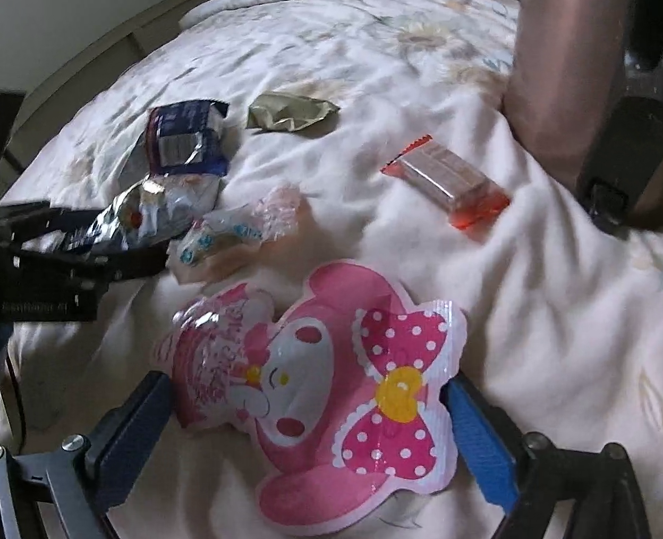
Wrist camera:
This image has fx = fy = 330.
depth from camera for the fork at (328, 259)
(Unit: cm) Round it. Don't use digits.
Not visible.
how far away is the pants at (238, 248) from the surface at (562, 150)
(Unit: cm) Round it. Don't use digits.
Not in frame.
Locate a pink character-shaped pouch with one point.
(314, 391)
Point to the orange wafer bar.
(447, 178)
